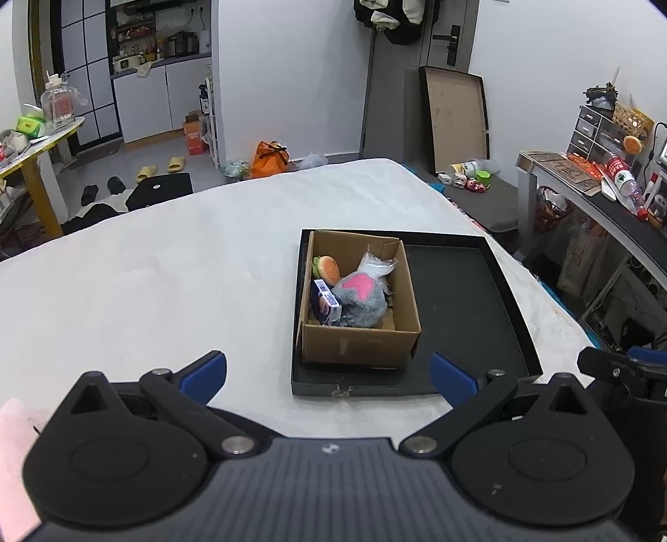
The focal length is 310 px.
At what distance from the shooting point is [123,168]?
1928 mm

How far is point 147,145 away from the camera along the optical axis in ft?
7.30

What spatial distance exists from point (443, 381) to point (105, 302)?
0.62 m

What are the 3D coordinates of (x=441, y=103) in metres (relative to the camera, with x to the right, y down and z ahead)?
(0.398, -0.618, 0.980)

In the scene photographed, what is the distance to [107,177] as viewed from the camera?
1.86 m

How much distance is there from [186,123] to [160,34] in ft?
3.95

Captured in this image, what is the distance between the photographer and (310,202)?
772 millimetres

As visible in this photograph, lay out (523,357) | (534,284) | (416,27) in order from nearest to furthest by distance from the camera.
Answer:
(523,357), (534,284), (416,27)

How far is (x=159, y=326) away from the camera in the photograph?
468mm

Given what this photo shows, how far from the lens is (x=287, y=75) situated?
1.47 meters

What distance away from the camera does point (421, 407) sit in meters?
0.40

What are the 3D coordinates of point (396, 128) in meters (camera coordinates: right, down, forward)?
(0.363, -0.815, 1.633)

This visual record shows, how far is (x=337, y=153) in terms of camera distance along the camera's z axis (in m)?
1.95

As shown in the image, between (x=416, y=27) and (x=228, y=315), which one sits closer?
(x=228, y=315)

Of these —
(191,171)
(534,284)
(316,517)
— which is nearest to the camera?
(316,517)

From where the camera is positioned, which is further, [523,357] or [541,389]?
[523,357]

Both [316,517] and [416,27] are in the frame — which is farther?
[416,27]

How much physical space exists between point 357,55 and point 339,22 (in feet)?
0.82

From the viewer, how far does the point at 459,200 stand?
2.948ft

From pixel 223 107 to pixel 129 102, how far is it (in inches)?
53.57

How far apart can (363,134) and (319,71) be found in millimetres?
551

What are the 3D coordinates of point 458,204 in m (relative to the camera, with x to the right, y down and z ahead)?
(0.378, -0.202, 0.877)

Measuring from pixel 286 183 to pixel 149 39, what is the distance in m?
2.65
